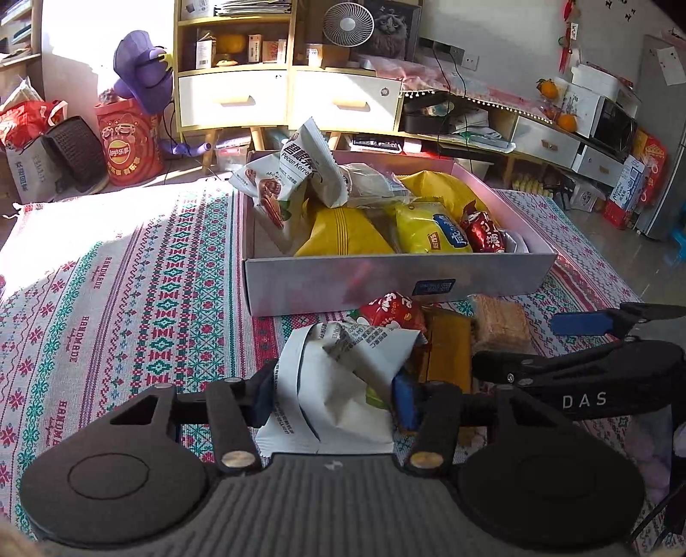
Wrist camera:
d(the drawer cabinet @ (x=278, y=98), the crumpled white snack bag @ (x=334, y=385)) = 1015 mm
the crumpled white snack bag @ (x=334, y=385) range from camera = 111 mm
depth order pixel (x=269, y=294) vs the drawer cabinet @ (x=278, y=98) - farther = the drawer cabinet @ (x=278, y=98)
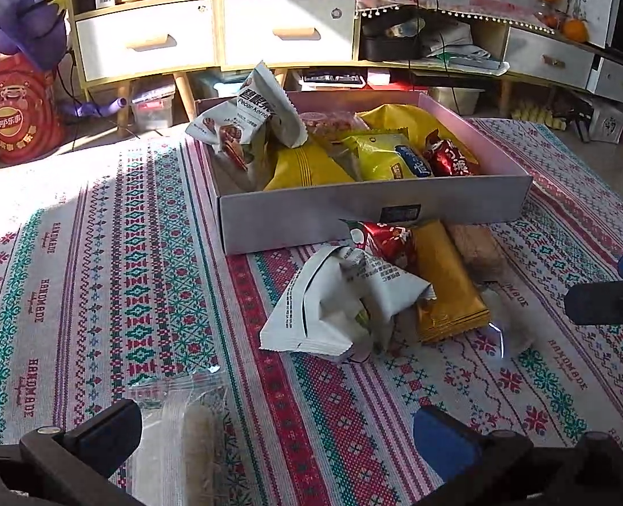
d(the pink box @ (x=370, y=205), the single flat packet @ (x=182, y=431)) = 180 mm
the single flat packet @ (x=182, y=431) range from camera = 159 mm
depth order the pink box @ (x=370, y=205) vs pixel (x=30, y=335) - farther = the pink box @ (x=370, y=205)
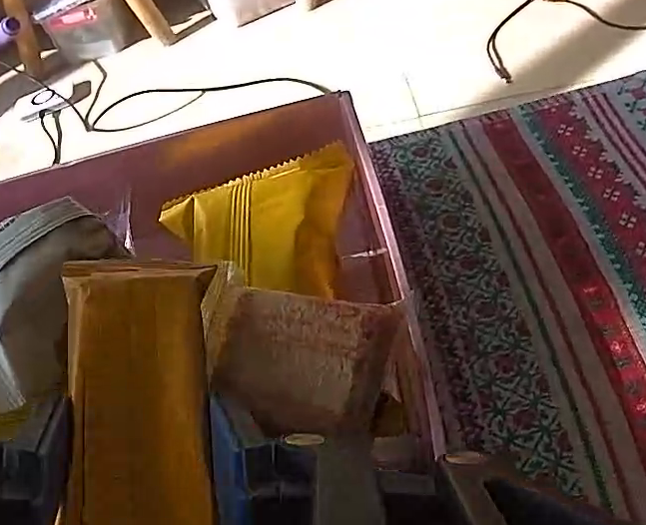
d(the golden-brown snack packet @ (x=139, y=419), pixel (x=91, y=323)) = 20 mm
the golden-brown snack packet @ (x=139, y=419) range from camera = 126 mm
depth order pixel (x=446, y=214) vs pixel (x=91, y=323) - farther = pixel (x=446, y=214)
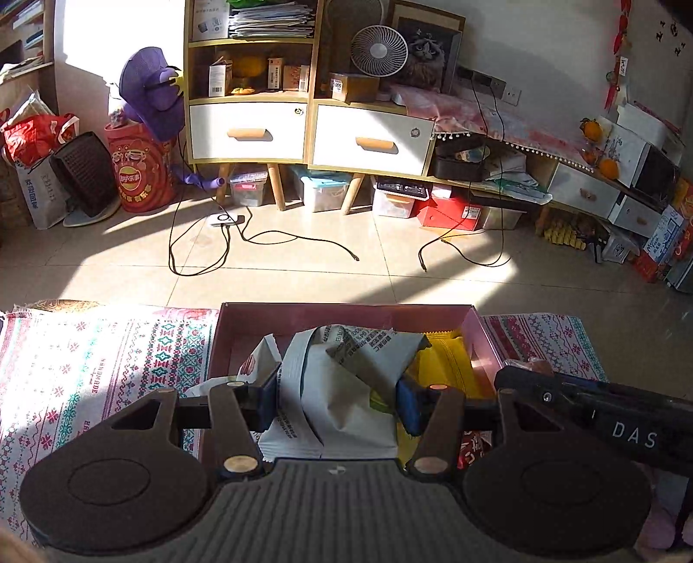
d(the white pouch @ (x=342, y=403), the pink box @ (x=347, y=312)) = 181 mm
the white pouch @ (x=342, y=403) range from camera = 110 mm
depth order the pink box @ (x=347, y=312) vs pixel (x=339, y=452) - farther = the pink box @ (x=347, y=312)
